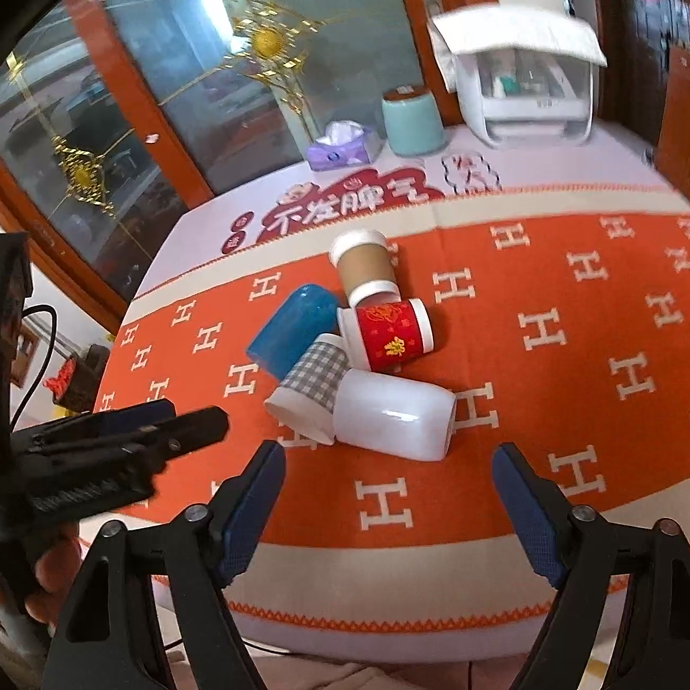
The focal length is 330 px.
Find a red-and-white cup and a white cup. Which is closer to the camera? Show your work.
Red-and-white cup: pixel (383, 336), depth ≈ 29.4 cm
White cup: pixel (392, 415), depth ≈ 25.9 cm
Compare the depths: 25.9 < 29.4
Answer: white cup
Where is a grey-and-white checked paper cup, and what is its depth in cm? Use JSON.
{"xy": [300, 403], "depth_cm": 26.8}
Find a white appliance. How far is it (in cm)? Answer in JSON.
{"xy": [522, 101], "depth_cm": 40.8}
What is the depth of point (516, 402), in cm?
29.2
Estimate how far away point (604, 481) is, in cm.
23.3
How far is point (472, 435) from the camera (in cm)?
28.8
